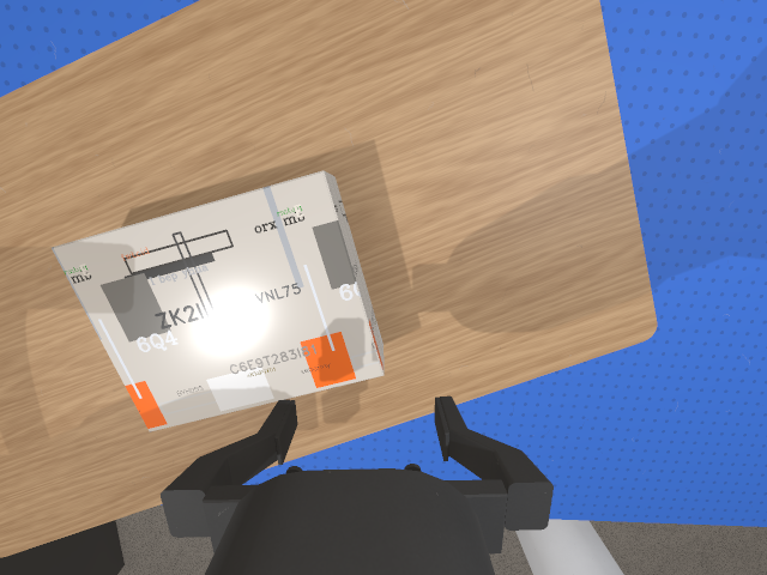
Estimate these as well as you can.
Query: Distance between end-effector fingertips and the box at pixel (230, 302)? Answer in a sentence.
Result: From the end effector fingertips to the box at pixel (230, 302) it is 0.087 m.
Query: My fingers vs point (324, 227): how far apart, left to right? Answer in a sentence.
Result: Taken left-right from the claw, point (324, 227) is located 0.020 m left.
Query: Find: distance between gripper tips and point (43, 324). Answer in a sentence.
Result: Distance from the claw tips to point (43, 324) is estimated at 0.222 m.
